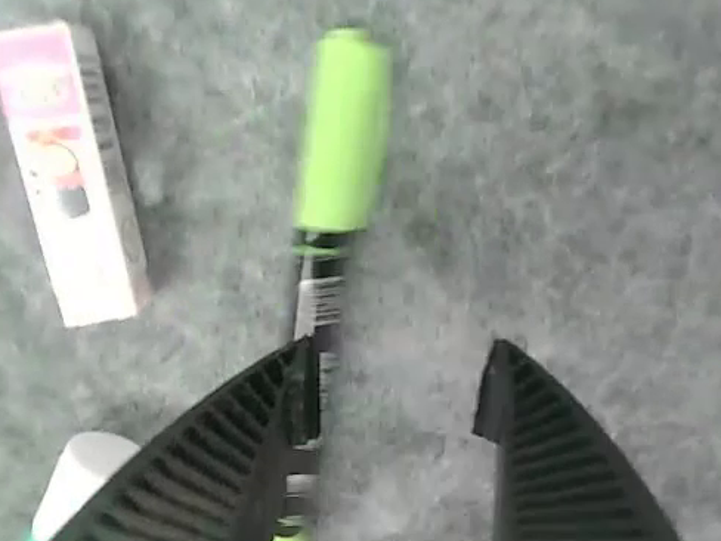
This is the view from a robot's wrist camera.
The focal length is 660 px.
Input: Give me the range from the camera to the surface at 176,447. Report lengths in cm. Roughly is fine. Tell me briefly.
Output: The surface at 176,447 sits 10 cm from the camera.
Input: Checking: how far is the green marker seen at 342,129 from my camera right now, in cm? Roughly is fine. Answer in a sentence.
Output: The estimated depth of the green marker seen at 342,129 from the camera is 15 cm.
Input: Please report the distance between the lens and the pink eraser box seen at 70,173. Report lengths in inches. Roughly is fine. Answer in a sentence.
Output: Relative to the camera, the pink eraser box seen at 70,173 sits at a depth of 6 in.
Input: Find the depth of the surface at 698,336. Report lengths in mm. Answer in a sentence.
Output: Relative to the camera, the surface at 698,336 sits at a depth of 166 mm.
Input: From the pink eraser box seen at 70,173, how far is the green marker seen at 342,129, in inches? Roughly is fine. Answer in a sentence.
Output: Taking depth into account, the pink eraser box seen at 70,173 and the green marker seen at 342,129 are 2 in apart.
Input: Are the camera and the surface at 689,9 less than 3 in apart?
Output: No.
